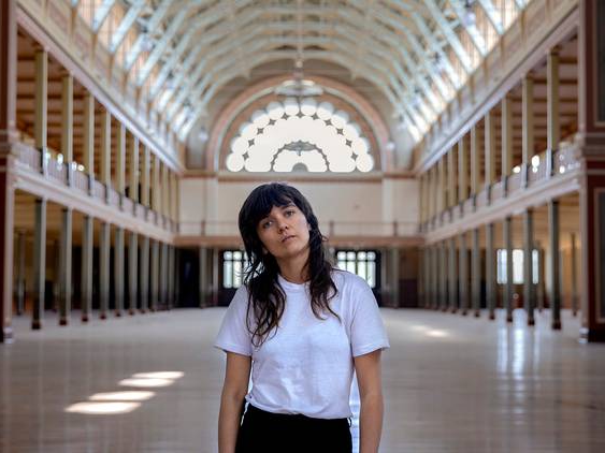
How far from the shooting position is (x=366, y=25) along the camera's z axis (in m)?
46.1

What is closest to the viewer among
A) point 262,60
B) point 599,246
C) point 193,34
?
point 599,246

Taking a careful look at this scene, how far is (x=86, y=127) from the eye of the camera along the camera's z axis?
32.5 meters

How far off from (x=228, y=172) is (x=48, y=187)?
3145cm

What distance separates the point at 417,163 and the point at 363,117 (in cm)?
479

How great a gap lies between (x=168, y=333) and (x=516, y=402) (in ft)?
54.5

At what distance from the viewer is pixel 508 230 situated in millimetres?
33659

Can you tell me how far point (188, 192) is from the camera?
57.5 m

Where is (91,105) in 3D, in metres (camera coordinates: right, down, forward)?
(-7.46, -4.28, 33.09)

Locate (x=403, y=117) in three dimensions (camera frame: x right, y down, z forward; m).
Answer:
(5.95, -6.43, 55.27)

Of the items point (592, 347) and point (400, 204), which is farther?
point (400, 204)

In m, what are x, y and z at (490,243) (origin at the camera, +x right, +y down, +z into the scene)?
(7.37, 0.65, 36.78)

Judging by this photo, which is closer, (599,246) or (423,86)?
(599,246)

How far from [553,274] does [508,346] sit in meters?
8.44

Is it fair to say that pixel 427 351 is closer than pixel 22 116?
Yes

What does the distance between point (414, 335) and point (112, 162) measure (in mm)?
32381

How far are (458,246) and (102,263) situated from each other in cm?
2299

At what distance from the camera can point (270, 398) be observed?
284 cm

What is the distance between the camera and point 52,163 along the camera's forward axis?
91.3ft

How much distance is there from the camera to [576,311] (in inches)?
1822

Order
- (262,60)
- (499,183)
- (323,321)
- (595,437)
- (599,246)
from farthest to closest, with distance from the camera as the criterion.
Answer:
1. (262,60)
2. (499,183)
3. (599,246)
4. (595,437)
5. (323,321)

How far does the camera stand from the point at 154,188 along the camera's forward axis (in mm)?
49029

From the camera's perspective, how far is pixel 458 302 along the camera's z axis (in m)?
48.3
